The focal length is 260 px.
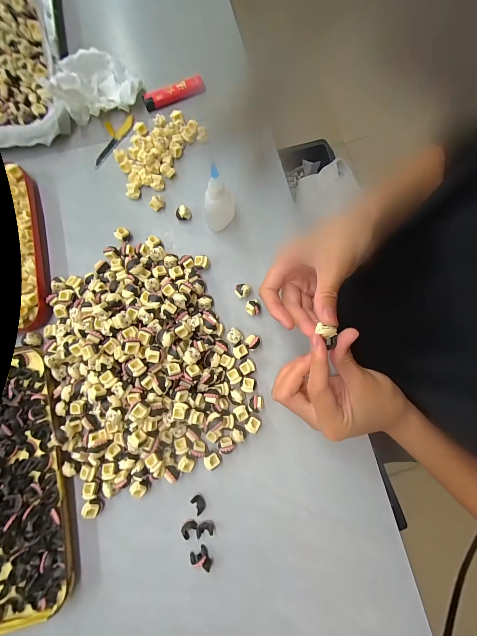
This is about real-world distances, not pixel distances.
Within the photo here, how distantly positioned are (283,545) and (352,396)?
0.168 metres

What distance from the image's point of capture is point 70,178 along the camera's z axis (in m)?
0.325

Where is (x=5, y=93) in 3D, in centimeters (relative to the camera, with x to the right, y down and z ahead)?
(-27.7, -26.7, 31.3)

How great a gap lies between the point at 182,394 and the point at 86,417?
0.105 m

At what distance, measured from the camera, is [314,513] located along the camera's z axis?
0.258 m

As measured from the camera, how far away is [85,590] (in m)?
0.245

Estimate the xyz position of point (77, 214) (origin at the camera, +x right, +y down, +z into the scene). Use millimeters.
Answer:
(-191, -123, 313)

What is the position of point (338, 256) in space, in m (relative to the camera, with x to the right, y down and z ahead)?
(0.081, -0.049, 0.212)

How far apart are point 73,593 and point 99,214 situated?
38.2 cm

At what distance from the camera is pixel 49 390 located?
264mm

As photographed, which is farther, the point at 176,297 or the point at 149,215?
the point at 149,215

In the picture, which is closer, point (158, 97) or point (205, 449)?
point (205, 449)

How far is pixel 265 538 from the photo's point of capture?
25.6cm

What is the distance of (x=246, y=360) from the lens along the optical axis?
10.86 inches

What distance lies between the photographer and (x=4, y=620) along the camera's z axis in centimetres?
23.1

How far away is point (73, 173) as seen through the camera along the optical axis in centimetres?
32.7

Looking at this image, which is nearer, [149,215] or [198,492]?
[198,492]

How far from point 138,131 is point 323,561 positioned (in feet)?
1.680

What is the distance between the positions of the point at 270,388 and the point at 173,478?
12.6 centimetres

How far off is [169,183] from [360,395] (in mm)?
309

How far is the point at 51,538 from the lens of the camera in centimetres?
23.9
